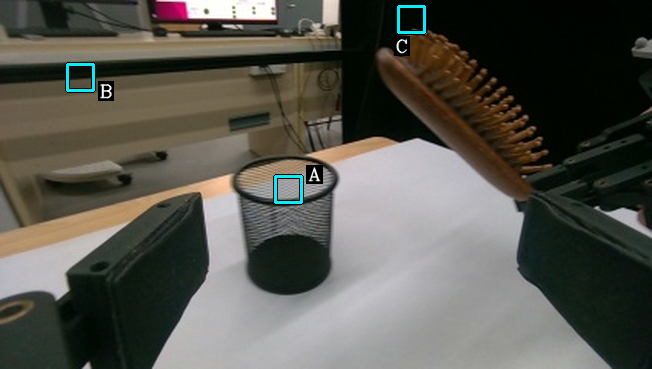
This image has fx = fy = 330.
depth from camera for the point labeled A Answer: Roughly 31.2 cm
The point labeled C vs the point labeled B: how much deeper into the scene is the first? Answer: Roughly 57.0 cm
